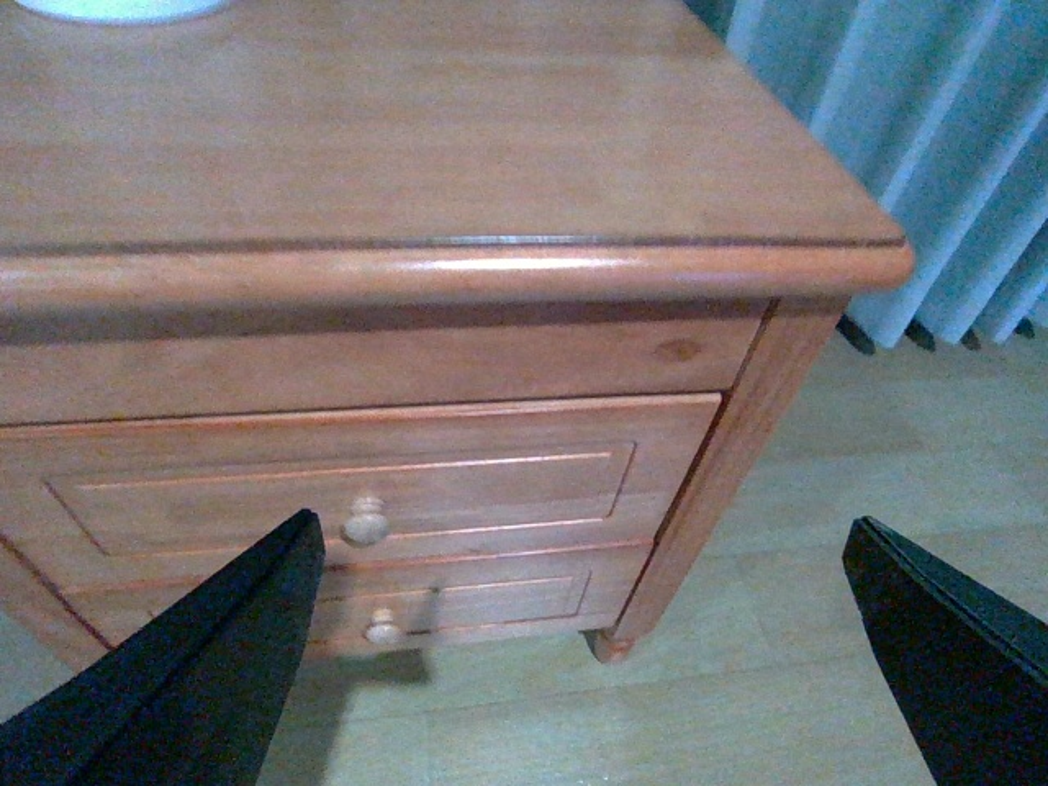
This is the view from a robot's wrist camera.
Q: From this view, does the round knob at (365, 528) appear narrower than 0.4 inches?
A: Yes B: No
A: B: No
Q: If the robot picked up the drawer at (121, 503), would it need to carry it left or right to reach the round knob at (365, 528)?
A: right B: left
A: A: right
